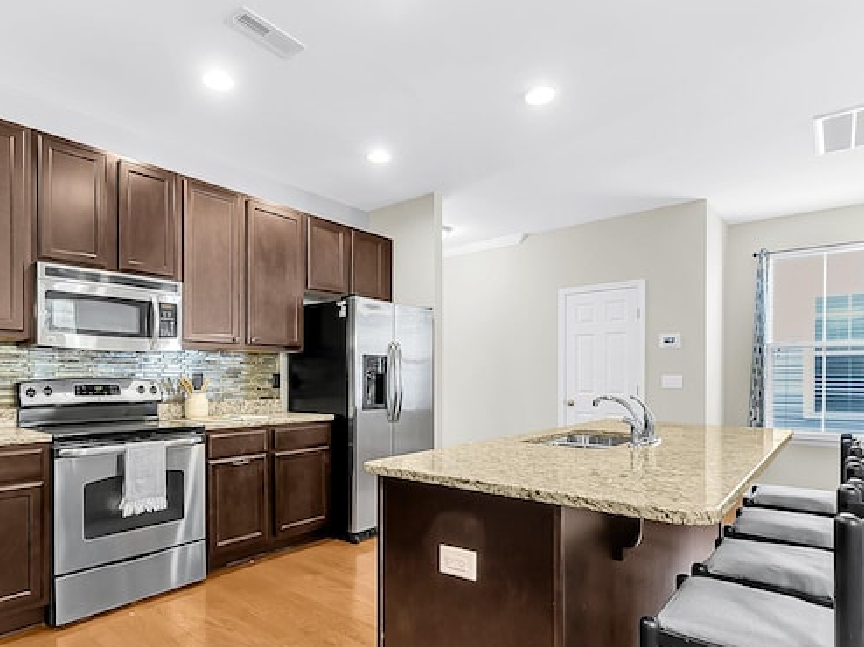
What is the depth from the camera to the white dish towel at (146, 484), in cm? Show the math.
Edges: (141, 442), (142, 514)
Physical size across the line of sight ~ 37.4 cm
Size in pixels = sqrt((142 - 141)**2 + (514 - 442)**2) = 72 px
Focal length ~ 560 px
Depth = focal length * physical size / size in pixels = 560 * 37.4 / 72 = 290.9 cm
